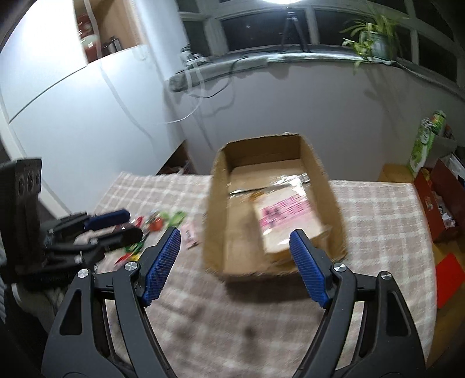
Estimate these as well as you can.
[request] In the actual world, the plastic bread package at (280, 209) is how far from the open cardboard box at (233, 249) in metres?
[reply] 0.090 metres
